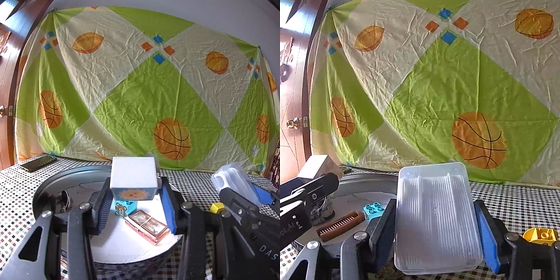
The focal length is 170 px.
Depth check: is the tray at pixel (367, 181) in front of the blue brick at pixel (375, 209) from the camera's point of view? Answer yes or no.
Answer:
No.
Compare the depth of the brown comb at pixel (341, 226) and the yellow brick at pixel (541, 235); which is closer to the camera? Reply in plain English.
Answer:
That's the yellow brick.
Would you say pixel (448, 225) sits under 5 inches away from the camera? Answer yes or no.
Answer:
Yes.
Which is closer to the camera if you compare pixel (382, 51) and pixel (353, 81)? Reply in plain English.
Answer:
Pixel (382, 51), it seems.
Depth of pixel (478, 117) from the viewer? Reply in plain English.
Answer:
That's 17.1 inches.
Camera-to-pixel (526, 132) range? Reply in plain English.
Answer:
Looks like 15.2 inches.
